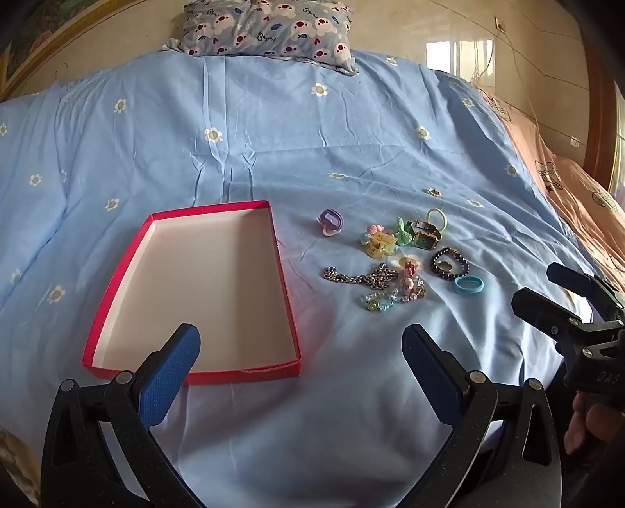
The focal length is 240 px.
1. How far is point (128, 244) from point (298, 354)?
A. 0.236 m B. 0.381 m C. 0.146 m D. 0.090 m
B
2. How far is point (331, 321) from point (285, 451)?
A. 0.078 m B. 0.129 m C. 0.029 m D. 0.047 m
B
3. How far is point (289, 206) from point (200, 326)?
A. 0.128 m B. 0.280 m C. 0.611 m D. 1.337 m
B
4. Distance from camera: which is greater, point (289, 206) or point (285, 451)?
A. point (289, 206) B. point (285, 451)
A
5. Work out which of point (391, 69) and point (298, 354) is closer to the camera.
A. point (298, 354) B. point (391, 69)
A
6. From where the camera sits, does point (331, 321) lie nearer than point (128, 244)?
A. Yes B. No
A
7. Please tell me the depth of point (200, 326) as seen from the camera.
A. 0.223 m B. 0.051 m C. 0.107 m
A
